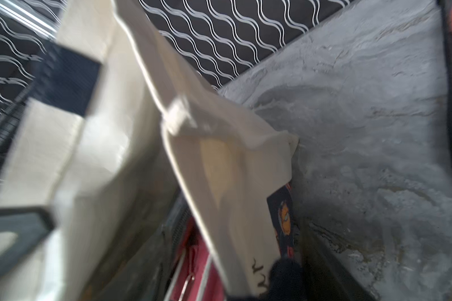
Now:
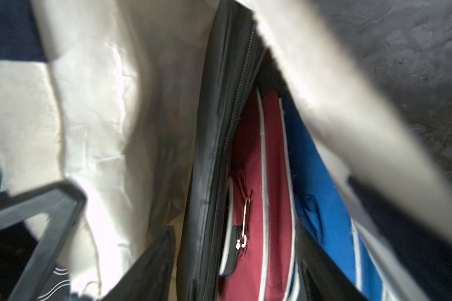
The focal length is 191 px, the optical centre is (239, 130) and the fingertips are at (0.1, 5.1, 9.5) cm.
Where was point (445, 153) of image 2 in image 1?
[376, 286]
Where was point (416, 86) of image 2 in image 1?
[358, 217]
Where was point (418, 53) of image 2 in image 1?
[360, 190]
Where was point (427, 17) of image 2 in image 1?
[367, 164]
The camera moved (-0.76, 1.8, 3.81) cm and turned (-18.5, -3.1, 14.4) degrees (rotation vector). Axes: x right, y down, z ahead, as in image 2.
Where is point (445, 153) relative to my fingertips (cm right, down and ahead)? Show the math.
In image 1: (376, 286)
Lens distortion: small
Without the rotation = (376, 286) rotated by (18.5, 3.1, -14.4) degrees = (393, 174)
Parallax in x = 393 - 445 = -52 px
Pixels from centre = 393 - 239 = 154 px
Depth = (focal length * move right - pixels from centre * move ahead) / parallax = (191 * (-0.76) - 154 * 3.81) / (-52) = (-145.16 - 586.74) / (-52) = -731.9 / (-52) = 14.1 cm
Right of the camera = (x - centre x) * depth / focal length = (445 - 239) * 14.1 / 191 = 15.2 cm
Down from the camera = (y - centre y) * depth / focal length = (153 - 130) * 14.1 / 191 = 1.7 cm
From the fingertips = (right, down, depth) - fingertips = (15.2, 1.7, 14.1) - (0.1, 5.1, 9.5) = (15.1, -3.4, 4.6) cm
Is that point where the fingertips would close? no
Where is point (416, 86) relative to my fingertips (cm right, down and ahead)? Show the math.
In image 1: (358, 217)
Lens distortion: small
Without the rotation = (358, 217) rotated by (18.5, 3.1, -14.4) degrees = (375, 121)
Parallax in x = 375 - 416 = -41 px
Pixels from centre = 375 - 239 = 136 px
Depth = (focal length * move right - pixels from centre * move ahead) / parallax = (191 * (-0.76) - 136 * 3.81) / (-41) = (-145.16 - 518.16) / (-41) = -663.32 / (-41) = 16.2 cm
Right of the camera ~ 15.1 cm
Down from the camera ~ -3.5 cm
From the fingertips = (right, down, depth) - fingertips = (15.1, -3.5, 16.2) - (0.1, 5.1, 9.5) = (15.0, -8.6, 6.7) cm
Is that point where the fingertips would close? no
